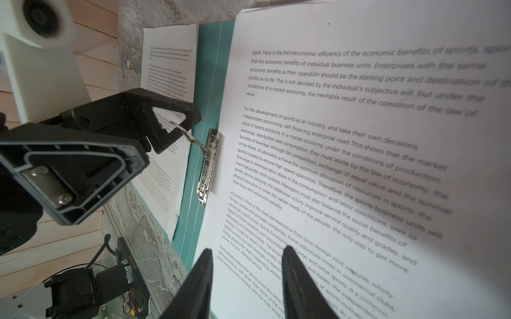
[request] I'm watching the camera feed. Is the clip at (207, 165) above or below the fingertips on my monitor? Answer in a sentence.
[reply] In the image, the clip at (207, 165) is above the fingertips.
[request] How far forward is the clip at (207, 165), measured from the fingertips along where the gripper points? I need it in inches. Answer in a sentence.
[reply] The axial distance from the jaws to the clip at (207, 165) is 4.8 inches.
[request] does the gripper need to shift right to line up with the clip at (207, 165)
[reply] no
